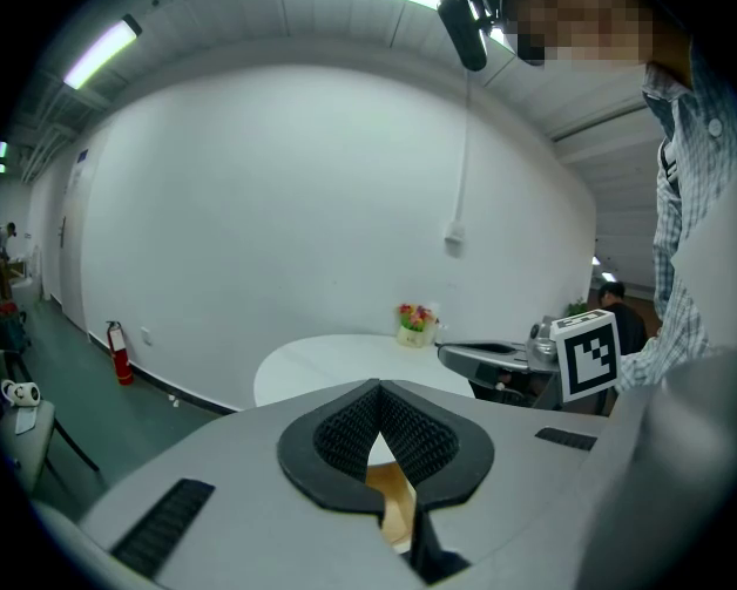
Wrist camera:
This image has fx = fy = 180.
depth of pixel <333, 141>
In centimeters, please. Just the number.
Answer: 66.2
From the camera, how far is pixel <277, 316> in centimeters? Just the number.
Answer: 77.4
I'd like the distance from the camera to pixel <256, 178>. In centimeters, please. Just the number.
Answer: 64.8
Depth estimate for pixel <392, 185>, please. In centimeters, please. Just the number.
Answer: 73.7
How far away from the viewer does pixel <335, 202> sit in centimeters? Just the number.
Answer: 72.0
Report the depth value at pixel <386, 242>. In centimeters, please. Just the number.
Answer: 78.3
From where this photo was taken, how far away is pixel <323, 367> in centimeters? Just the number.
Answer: 50.6
